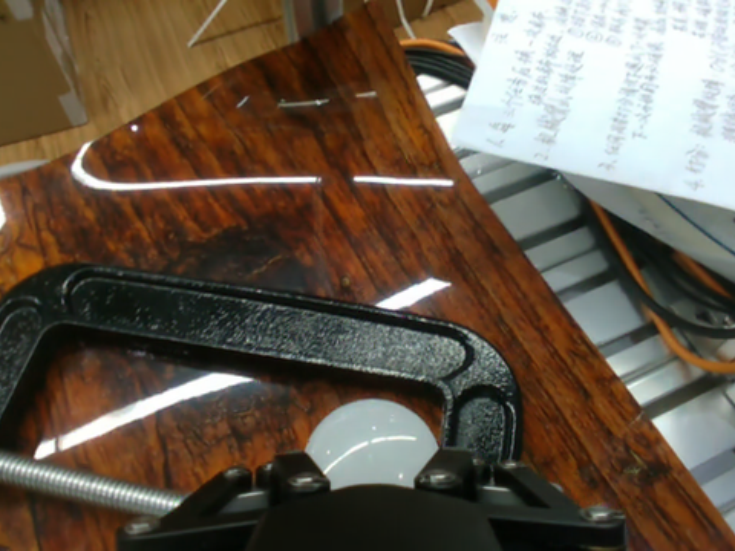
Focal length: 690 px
(1) distance from camera to the spot at [579, 325]? I need it in mm. Tell me briefly.
Solution: In this image, the depth of the spot at [579, 325] is roughly 400 mm.
(2) distance from camera to the spot at [19, 443]? I need it in mm. Tell me briefly.
Solution: In this image, the depth of the spot at [19, 443] is roughly 368 mm.
(3) distance from camera to the spot at [702, 462]? I need it in mm. Tell me briefly.
Solution: In this image, the depth of the spot at [702, 462] is roughly 361 mm.
